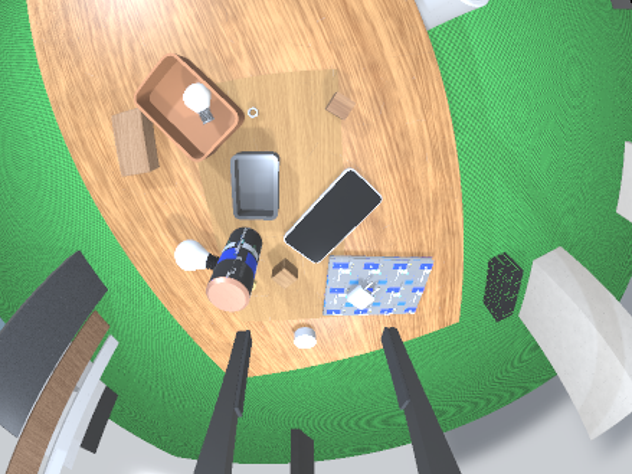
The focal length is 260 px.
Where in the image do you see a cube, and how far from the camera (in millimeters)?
(340, 105), 285 millimeters

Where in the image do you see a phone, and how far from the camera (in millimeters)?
(333, 216), 375 millimeters

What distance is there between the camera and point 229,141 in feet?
1.053

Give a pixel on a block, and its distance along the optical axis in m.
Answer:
(284,273), 0.391 m

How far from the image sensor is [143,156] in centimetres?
28.7

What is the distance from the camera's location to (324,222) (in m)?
0.379

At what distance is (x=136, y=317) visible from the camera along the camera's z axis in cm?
137.8

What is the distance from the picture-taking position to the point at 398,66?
0.284 meters

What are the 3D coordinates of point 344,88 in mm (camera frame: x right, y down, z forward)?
(40, -193, 298)

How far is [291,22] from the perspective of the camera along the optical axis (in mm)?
250

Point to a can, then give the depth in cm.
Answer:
[235, 271], 28.1 cm

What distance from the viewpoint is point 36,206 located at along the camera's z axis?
0.932m

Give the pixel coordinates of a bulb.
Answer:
[199, 101]

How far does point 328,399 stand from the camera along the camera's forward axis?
6.352 ft

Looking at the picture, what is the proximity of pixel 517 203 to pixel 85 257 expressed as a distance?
8.407 ft

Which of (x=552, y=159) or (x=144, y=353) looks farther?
(x=144, y=353)

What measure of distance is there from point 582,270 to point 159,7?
222.9cm

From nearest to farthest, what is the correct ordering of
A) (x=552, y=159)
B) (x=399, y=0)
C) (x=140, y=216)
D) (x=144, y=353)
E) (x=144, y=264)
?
(x=399, y=0) < (x=140, y=216) < (x=144, y=264) < (x=552, y=159) < (x=144, y=353)

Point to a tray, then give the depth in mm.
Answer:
[255,185], 350 mm

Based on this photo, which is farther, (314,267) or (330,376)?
(330,376)

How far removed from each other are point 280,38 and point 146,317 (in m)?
1.733

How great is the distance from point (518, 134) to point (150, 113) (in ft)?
4.818

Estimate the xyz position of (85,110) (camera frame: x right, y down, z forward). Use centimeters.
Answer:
(-36.4, -21.3, 26.1)
